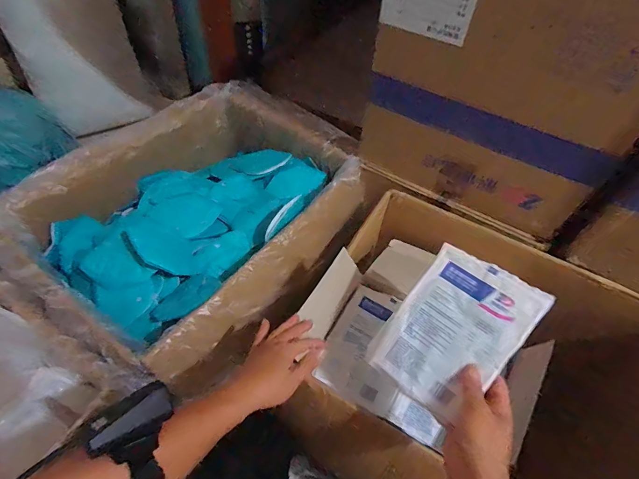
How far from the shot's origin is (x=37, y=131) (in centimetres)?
124.4

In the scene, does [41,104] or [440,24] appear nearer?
[440,24]

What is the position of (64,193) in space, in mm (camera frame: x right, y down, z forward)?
(-501, -89, 727)

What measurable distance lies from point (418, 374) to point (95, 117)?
151.0 cm

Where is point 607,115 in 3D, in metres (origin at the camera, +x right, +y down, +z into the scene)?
(0.396, -0.171, 0.510)

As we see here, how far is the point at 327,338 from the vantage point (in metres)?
0.595

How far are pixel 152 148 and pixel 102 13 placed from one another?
743mm

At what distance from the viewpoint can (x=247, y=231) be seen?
2.488 ft

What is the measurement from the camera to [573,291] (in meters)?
0.714

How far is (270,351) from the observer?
46.2 centimetres

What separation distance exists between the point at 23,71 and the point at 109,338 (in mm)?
1179

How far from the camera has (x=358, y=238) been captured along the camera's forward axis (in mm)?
674

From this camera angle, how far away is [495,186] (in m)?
0.673

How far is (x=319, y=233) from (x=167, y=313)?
1.027ft

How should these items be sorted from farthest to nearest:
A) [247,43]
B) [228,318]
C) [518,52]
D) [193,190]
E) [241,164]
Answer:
1. [247,43]
2. [241,164]
3. [193,190]
4. [228,318]
5. [518,52]

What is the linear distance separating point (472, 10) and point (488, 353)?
1.470ft

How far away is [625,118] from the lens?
50.0cm

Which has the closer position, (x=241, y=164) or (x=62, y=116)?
(x=241, y=164)

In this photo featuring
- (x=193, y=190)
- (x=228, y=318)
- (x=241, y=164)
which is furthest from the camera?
(x=241, y=164)

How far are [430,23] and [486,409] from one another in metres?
0.513

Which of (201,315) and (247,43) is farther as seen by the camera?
(247,43)

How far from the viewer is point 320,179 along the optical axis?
0.850m

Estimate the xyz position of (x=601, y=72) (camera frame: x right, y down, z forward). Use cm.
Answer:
(36.8, -21.8, 48.4)
